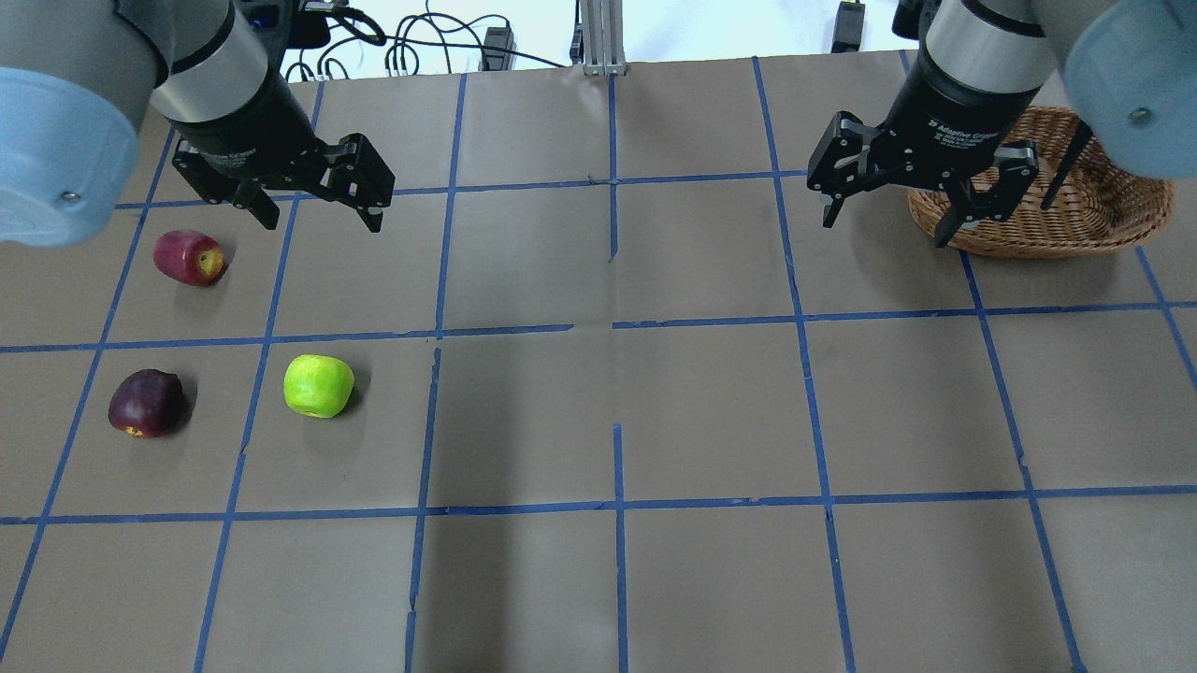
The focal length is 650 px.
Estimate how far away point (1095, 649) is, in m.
0.698
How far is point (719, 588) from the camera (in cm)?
74.2
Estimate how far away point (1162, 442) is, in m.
0.782
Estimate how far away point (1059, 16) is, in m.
0.279
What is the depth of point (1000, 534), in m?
0.748
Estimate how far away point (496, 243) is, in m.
0.948
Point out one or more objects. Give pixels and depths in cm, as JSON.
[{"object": "aluminium frame post", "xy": [602, 21], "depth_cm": 97.1}]
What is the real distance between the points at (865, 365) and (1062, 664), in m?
0.376
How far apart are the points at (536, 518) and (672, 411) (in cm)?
21.3
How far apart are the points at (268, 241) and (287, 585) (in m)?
0.499
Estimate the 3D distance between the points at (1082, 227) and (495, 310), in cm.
81.4
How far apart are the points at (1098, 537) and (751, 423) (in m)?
0.404
